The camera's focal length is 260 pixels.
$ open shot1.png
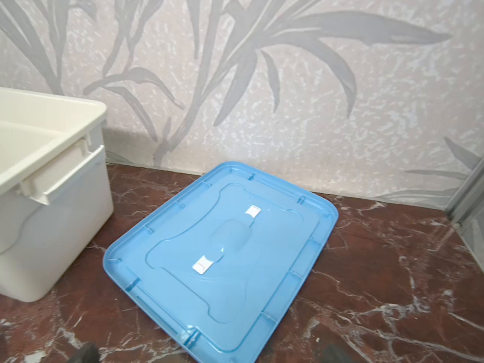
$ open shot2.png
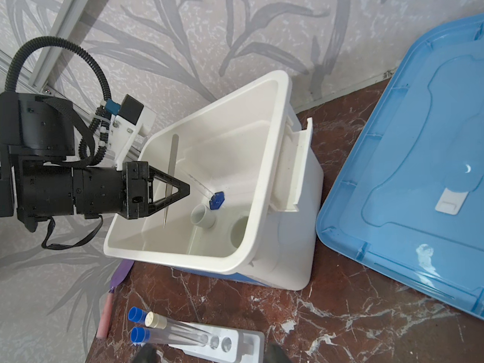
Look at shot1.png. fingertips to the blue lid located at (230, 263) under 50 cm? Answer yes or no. Yes.
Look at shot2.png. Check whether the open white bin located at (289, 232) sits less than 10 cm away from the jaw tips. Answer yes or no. No.
